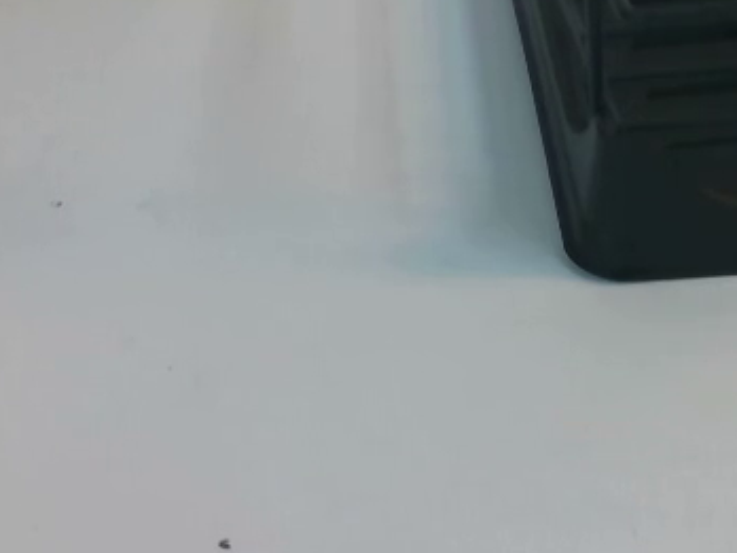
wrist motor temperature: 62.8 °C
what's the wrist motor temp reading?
The wrist motor is at 62.8 °C.

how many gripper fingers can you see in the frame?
none

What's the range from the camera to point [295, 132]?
45.2 cm.

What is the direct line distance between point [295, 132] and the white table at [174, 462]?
15.5 cm.

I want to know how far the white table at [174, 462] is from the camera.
33.5 cm.

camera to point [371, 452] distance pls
33.0 cm.

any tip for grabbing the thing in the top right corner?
grip it by an edge

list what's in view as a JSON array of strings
["black object with ridges and a rounded corner", "white surface", "small dark specks"]

